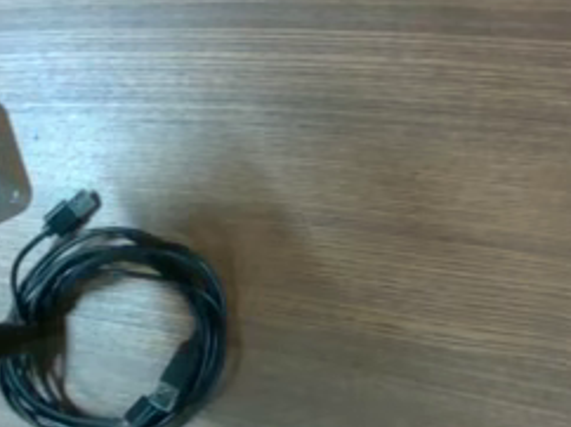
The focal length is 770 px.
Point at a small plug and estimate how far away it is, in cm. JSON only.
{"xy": [71, 211], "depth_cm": 43.9}
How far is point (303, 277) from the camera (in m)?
0.401
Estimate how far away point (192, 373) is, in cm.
41.0
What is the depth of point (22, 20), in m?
0.457
